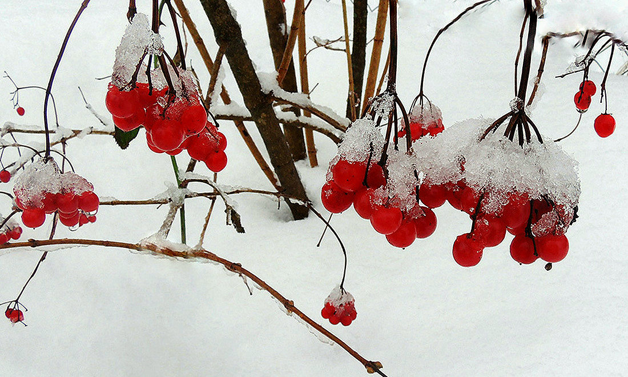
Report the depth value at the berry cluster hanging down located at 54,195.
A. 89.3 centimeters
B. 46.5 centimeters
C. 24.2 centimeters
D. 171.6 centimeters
C. 24.2 centimeters
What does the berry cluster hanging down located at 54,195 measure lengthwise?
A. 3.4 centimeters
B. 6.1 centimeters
A. 3.4 centimeters
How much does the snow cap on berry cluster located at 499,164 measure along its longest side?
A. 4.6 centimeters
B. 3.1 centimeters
A. 4.6 centimeters
